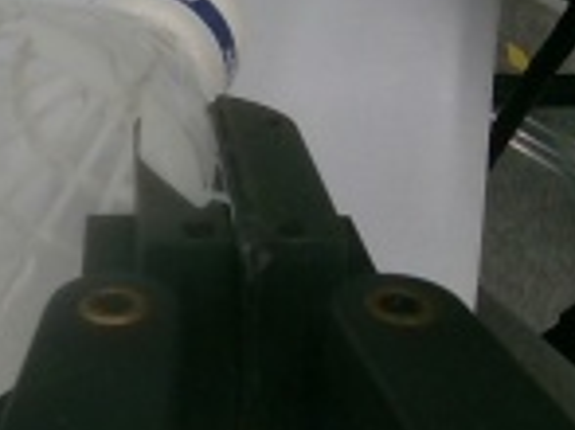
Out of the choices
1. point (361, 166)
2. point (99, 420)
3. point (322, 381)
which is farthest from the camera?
point (361, 166)

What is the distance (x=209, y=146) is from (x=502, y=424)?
6.4 cm

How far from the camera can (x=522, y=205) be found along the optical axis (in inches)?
56.08

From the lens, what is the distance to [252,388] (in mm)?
83

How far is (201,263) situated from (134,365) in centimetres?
2.1

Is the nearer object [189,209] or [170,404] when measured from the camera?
[170,404]

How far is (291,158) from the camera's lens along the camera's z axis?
103mm

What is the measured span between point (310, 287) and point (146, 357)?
0.021 metres

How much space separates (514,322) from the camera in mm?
404

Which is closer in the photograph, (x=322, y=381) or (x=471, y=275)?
(x=322, y=381)

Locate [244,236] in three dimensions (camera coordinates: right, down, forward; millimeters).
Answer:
(-4, 2, 85)

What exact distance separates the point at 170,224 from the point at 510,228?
1.341m

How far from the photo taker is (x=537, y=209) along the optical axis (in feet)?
4.734

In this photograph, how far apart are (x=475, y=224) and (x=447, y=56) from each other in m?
0.053

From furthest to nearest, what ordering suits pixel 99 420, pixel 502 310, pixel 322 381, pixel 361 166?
pixel 502 310 → pixel 361 166 → pixel 322 381 → pixel 99 420

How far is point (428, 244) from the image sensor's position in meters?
0.217

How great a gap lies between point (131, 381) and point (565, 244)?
4.765ft

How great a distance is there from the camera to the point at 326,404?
80 millimetres

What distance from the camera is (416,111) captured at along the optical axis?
235 mm

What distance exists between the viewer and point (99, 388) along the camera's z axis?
6.2 cm

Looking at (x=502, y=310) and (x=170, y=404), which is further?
(x=502, y=310)

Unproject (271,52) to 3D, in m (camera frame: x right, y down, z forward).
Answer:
(-0.004, -0.041, 0.213)

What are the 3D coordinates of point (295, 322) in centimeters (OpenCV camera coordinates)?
(0.0, 1.0, 8.2)
